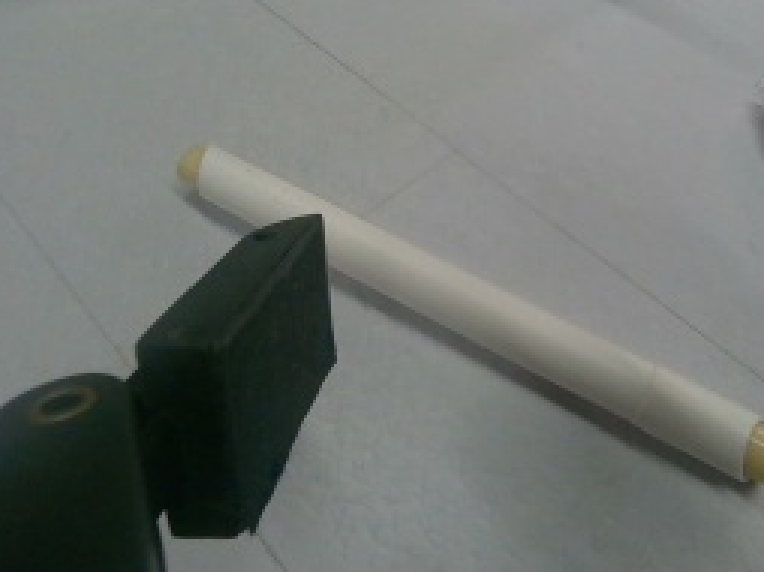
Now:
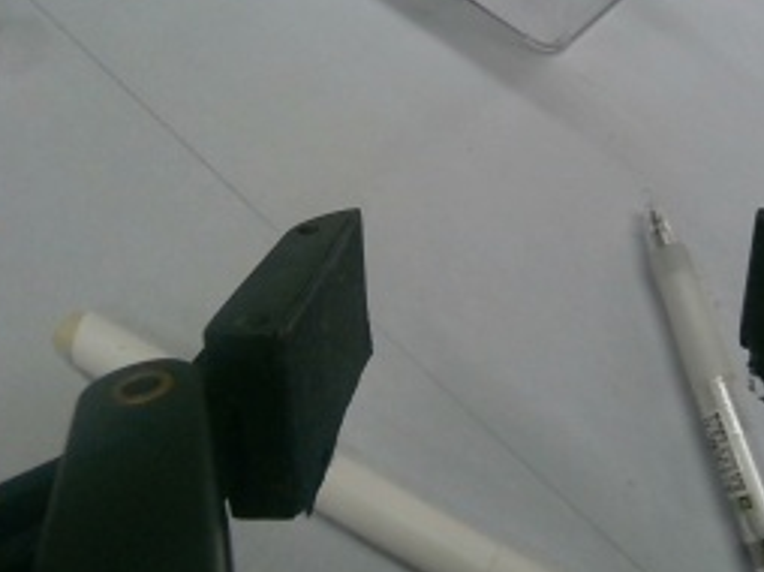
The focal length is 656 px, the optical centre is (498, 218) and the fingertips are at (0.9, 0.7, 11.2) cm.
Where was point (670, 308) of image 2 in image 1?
out of view
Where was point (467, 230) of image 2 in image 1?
[584, 109]
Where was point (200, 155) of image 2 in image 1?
[317, 42]
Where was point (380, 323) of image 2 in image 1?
[503, 183]
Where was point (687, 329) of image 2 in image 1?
out of view
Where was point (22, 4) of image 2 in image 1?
out of view
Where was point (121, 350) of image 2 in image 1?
[249, 178]
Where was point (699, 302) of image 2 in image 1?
out of view
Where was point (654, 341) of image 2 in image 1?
out of view
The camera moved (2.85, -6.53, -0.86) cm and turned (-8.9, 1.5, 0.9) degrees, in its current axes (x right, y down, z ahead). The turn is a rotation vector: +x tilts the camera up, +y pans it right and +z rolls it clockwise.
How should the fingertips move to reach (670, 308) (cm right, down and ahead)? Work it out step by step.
In image 1: out of view, so can't triangulate
Estimated depth ≈ 18.1 cm
Right of the camera = (x − centre x) × depth / focal length = (670 − 498) × 18.1 / 656 = 4.7 cm
Down from the camera = (y − centre y) × depth / focal length = (308 − 218) × 18.1 / 656 = 2.5 cm
From the fingertips = (right, down, depth) − fingertips = (4.7, 2.5, 18.1) − (0.9, 0.7, 11.2) = (3.8, 1.8, 6.9) cm
Would the fingertips close on that exact spot? no
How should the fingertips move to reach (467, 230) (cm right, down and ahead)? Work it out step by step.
In image 1: (584, 109)
Lens distortion: small
Corrected for the turn = (584, 109) rotated by (8.9, -1.5, -0.9) degrees = (567, 0)
Parallax in y = 0 − 230 = -230 px
Pixels from centre = 0 − 218 = -218 px
Depth = (focal length × move down − pixels from centre × move ahead) / parallax = (656 × (-6.53) − (-218) × (-0.86)) / (-230) = (-4283.68 − 187.48) / (-230) = -4471.16 / (-230) = 19.4 cm
Right of the camera = (x − centre x) × depth / focal length = (467 − 498) × 19.4 / 656 = -0.9 cm
Down from the camera = (y − centre y) × depth / focal length = (230 − 218) × 19.4 / 656 = 0.4 cm
From the fingertips = (right, down, depth) − fingertips = (-0.9, 0.4, 19.4) − (0.9, 0.7, 11.2) = (-1.8, -0.3, 8.2) cm
Would the fingertips close on that exact spot? no
